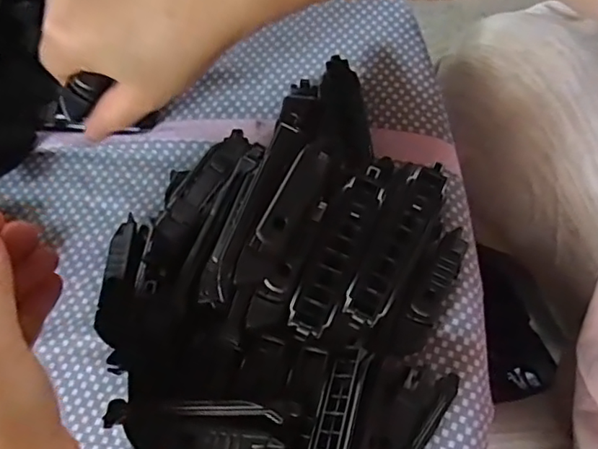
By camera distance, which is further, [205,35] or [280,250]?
[205,35]

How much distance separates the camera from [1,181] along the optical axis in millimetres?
326

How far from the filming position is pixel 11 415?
0.605 ft

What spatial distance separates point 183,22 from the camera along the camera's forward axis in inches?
10.01

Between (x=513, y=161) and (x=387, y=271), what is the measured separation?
0.19m

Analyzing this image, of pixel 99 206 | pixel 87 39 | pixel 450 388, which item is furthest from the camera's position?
pixel 99 206

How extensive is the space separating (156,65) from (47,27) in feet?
0.16

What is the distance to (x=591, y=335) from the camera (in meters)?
0.33

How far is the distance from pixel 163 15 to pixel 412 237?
14.8cm

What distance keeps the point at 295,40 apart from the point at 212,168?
0.12 m

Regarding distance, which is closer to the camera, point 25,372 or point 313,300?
point 25,372

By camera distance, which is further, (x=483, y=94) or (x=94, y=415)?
(x=483, y=94)

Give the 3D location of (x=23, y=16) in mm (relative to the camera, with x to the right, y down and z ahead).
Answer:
(-155, -118, 332)

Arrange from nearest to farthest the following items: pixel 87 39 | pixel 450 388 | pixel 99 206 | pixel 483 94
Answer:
pixel 450 388 → pixel 87 39 → pixel 99 206 → pixel 483 94

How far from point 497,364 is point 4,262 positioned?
713 millimetres

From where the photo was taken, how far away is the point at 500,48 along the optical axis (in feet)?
1.16

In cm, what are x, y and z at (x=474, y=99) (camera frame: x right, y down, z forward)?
(12.0, -8.5, 36.9)

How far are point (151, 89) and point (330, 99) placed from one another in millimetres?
90

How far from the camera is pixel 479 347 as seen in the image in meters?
0.26

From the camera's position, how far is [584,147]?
14.02 inches

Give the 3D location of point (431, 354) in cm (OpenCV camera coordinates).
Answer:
(6.5, 6.3, 25.8)

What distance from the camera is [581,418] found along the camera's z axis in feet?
1.03

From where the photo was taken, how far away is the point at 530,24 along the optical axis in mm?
361
